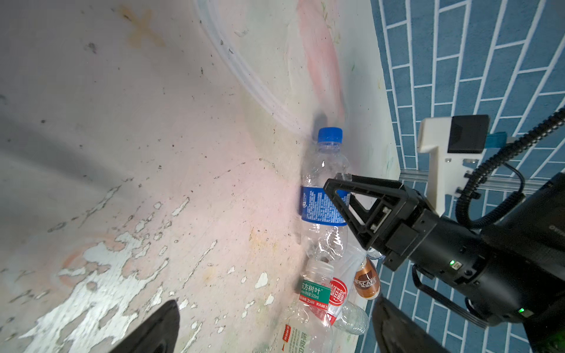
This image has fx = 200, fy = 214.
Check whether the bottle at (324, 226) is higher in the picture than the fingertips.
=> Yes.
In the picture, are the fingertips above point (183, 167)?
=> No.
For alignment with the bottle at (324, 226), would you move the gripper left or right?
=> Hmm, right.
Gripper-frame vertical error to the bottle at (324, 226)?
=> You'd move 6.7 cm down.
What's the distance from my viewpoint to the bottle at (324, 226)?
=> 26.2 cm.
